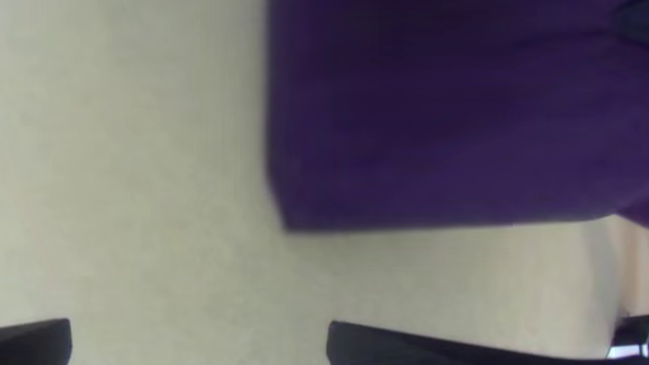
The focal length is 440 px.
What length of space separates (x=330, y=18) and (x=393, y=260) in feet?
0.553

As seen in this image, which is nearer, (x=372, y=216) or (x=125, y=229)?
(x=125, y=229)

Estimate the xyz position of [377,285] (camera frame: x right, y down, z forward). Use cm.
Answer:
(3.4, 6.1, 26.3)

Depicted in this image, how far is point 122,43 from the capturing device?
220mm

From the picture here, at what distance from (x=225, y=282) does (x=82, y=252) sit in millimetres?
73

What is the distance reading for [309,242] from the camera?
245 millimetres

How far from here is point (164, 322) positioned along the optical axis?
0.191m

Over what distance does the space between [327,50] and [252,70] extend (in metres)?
0.057

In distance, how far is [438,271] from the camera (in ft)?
0.965

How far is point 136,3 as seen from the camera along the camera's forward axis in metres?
0.233

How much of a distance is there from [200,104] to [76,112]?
6.8 centimetres

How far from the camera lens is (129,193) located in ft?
0.654

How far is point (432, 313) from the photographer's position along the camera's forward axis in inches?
11.09

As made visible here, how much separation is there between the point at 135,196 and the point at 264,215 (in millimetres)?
70

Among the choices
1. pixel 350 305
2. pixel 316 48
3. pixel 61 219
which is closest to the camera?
pixel 61 219

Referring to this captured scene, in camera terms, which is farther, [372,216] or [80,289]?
[372,216]

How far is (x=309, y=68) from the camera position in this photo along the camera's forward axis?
0.277m

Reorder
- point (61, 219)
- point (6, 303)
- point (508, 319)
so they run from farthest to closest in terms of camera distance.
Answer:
point (508, 319), point (61, 219), point (6, 303)

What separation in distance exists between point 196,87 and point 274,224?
8.8 centimetres

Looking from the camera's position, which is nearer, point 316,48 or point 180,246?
point 180,246

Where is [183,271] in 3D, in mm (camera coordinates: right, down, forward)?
(-68, 44, 203)

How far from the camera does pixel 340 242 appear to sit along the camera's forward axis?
0.842ft

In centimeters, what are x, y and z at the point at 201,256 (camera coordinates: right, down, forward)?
(-6.1, 3.7, 21.0)
